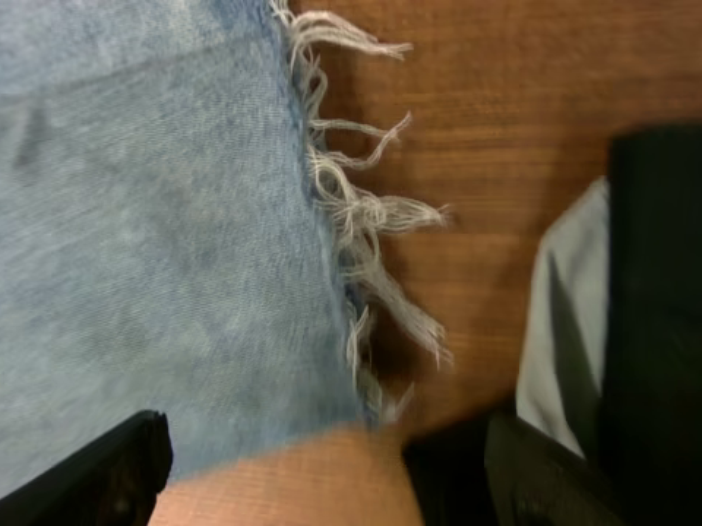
**What's the lateral misalignment of the denim seen at 103,276 relative to the jaws?**
7 cm to the left.

**Is the denim seen at 103,276 still farther away than 10 cm along the line the tool tip is pointing? Answer yes or no.**
No

